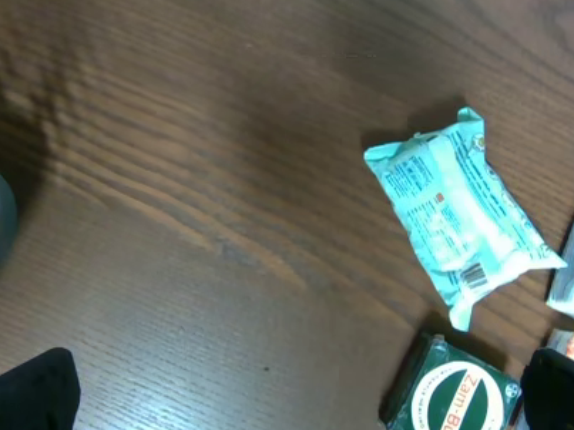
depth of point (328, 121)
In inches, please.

12.2 inches

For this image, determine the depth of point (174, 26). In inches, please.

12.3 inches

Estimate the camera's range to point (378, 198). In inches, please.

12.0 inches

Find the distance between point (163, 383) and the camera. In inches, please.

11.0 inches

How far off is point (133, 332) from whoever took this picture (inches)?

11.1 inches

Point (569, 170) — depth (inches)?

12.5 inches

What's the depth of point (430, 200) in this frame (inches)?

11.0 inches

